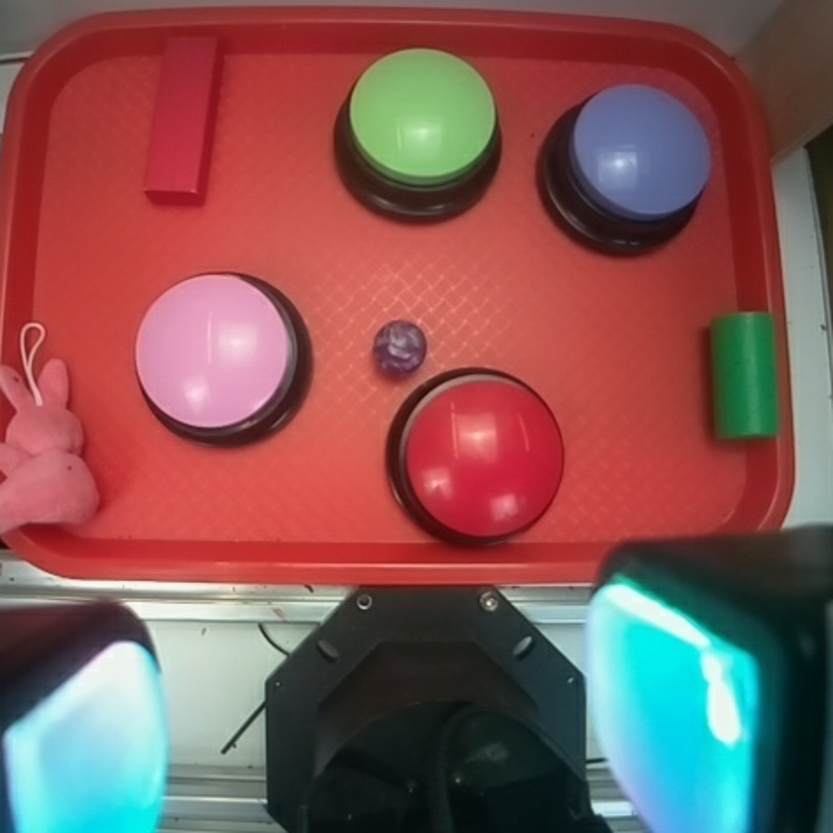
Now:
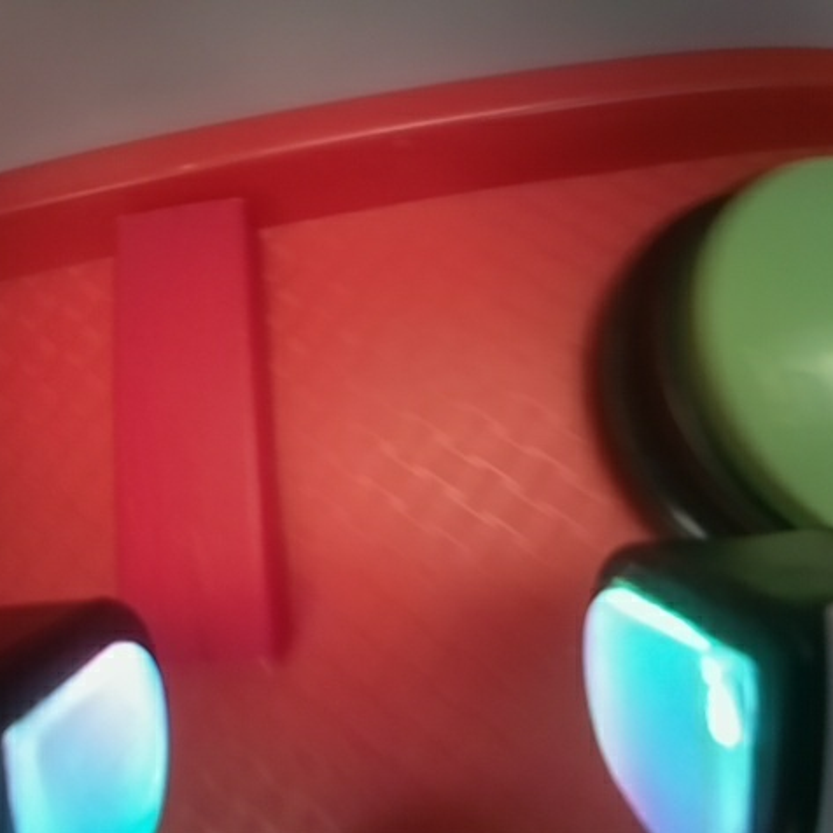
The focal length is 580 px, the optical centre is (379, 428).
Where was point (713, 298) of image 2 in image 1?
[360, 90]
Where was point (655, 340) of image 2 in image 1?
[348, 108]
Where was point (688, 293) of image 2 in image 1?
[356, 89]
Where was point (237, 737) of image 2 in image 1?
[178, 228]
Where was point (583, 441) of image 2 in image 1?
[326, 150]
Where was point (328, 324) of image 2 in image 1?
[242, 93]
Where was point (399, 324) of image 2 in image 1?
[269, 97]
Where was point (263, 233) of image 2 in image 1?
[224, 55]
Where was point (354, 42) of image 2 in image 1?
out of view
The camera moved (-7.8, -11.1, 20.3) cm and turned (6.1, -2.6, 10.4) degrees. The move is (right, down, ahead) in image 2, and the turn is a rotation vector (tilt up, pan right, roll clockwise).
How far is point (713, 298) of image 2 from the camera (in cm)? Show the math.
Match in image 1: (360, 90)
Lens distortion: too large to triangulate
Estimated depth ≈ 9.2 cm
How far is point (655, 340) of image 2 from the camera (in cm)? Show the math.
Match in image 1: (348, 108)
Lens distortion: small
Corrected for the turn = (348, 108) rotated by (-6.1, 2.6, -10.4) degrees = (326, 193)
Disparity in x = 326 - 655 = -329 px
Pixels from centre = 326 - 379 = -53 px
Depth = (focal length × move right - pixels from centre × move ahead) / disparity = (580 × (-7.8) - (-53) × 20.3) / (-329) = (-4524 - (-1075.9)) / (-329) = -3448.1 / (-329) = 10.5 cm
